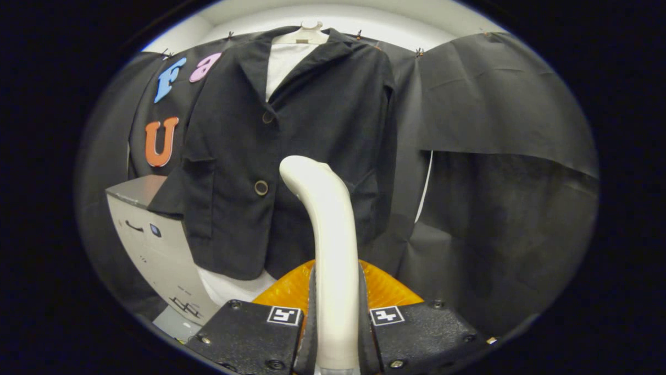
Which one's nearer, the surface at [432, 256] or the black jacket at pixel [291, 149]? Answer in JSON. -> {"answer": "black jacket at pixel [291, 149]"}
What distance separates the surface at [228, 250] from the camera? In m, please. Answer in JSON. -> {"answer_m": 0.25}
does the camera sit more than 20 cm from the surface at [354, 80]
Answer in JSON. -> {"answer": true}
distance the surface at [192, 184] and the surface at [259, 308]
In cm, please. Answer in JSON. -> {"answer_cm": 29}
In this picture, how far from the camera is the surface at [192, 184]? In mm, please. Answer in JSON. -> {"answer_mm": 241}
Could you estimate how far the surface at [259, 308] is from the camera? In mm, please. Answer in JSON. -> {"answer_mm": 61}
